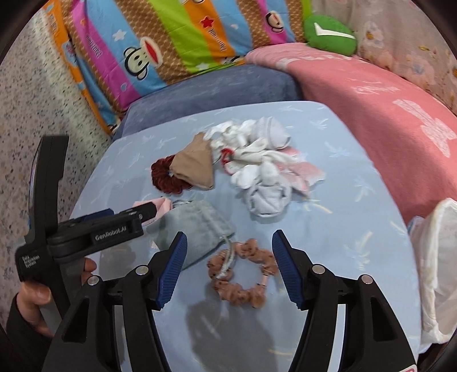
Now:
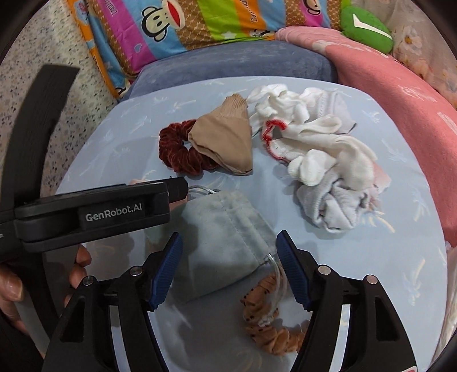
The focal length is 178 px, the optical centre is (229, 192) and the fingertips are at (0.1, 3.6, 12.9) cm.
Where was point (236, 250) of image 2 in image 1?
[202, 235]
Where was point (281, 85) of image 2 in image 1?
[228, 122]
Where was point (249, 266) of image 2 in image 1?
[211, 244]
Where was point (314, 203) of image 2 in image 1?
[248, 199]
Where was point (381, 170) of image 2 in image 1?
[314, 167]
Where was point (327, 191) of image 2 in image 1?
[254, 190]
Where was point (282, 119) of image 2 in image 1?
[230, 147]
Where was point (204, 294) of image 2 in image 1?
[185, 267]
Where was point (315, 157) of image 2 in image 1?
[248, 170]
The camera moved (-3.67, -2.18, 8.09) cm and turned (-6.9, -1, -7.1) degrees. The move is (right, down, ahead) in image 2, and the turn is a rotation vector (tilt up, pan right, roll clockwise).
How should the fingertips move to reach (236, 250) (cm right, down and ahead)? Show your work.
Same point in image 1: (202, 235)
Lens distortion: small
With the camera's turn undone = (202, 235) rotated by (6.9, 1, 7.1) degrees = (202, 209)
Disparity in y = 209 - 250 = -41 px
Pixels from centre = 209 - 192 = 17 px
Depth = (focal length * move down - pixels from centre * move ahead) / disparity = (178 * (-2.18) - 17 * 8.09) / (-41) = (-388.04 - 137.53) / (-41) = -525.57 / (-41) = 12.8 cm
Right of the camera = (x - centre x) * depth / focal length = (236 - 229) * 12.8 / 178 = 0.5 cm
Down from the camera = (y - centre y) * depth / focal length = (250 - 192) * 12.8 / 178 = 4.2 cm
From the fingertips = (right, down, depth) - fingertips = (0.5, 4.2, 12.8) - (0.1, 3.6, 12.9) = (0.4, 0.6, -0.1) cm
Is that point where the fingertips would close? yes
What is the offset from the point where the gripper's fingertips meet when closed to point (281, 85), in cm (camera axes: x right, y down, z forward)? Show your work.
Same point in image 1: (228, 122)
Lens distortion: too large to triangulate
Depth by eye ≈ 14.7 cm
Right of the camera ≈ 5.1 cm
Down from the camera ≈ -10.6 cm
From the fingertips = (right, down, depth) - fingertips = (5.1, -10.6, 14.7) - (0.1, 3.6, 12.9) = (5.0, -14.2, 1.8) cm
Is that point where the fingertips would close? no
